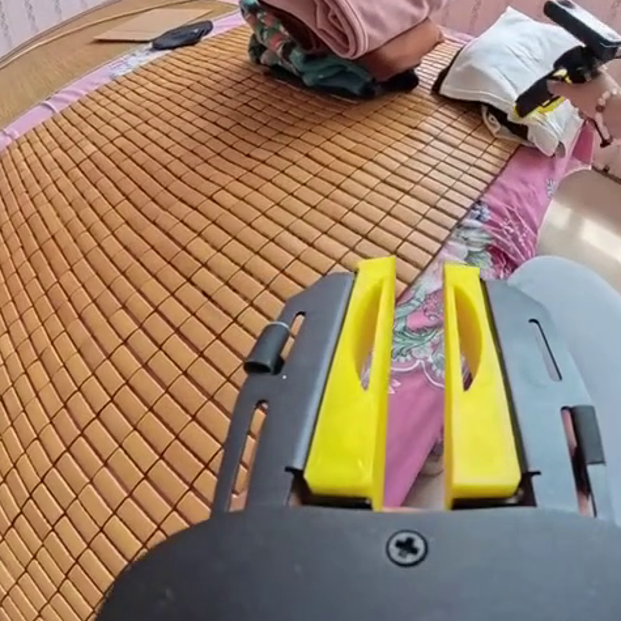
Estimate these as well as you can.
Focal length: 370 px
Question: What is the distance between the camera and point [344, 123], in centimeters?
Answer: 65.2cm

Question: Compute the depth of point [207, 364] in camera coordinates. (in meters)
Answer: 0.438m

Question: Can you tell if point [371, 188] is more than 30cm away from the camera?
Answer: yes

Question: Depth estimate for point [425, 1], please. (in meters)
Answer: 0.559m

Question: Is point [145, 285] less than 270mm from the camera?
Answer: no

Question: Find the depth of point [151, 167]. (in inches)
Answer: 25.0in

